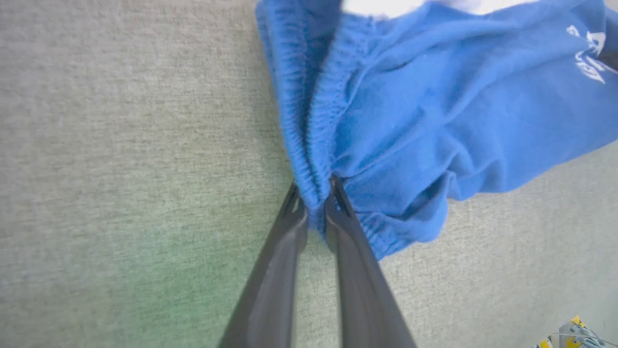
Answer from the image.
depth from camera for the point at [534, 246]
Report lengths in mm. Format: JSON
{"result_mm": 155}
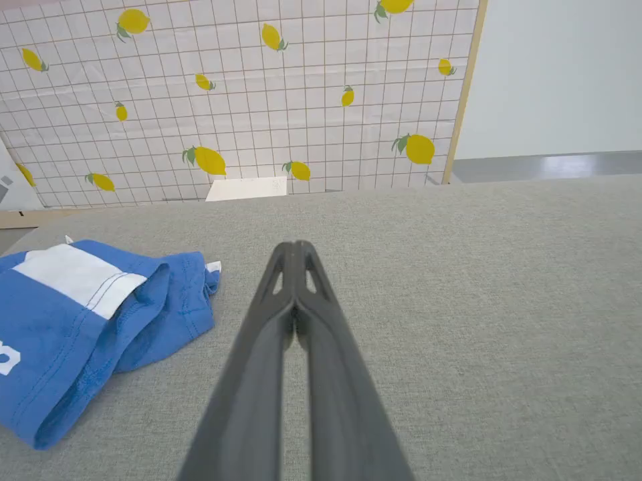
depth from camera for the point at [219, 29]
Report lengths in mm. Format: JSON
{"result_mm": 685}
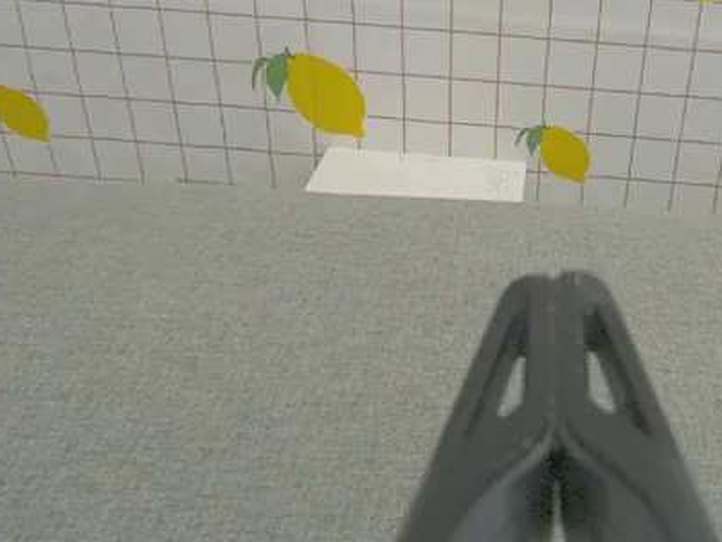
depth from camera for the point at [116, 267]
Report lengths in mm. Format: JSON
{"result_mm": 387}
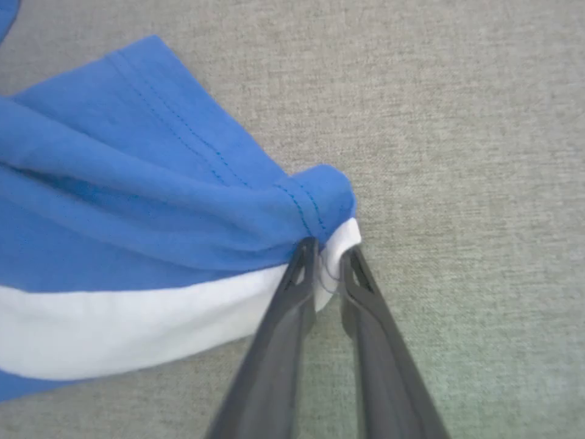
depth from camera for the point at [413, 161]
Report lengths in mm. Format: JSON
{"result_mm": 99}
